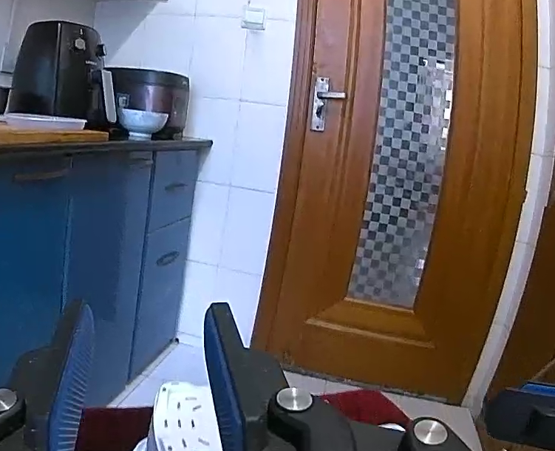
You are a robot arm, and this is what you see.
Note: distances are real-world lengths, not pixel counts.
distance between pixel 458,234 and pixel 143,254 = 1.05 m
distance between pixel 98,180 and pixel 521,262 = 1.40 m
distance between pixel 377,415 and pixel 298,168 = 1.12 m
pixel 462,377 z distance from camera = 1.57 m
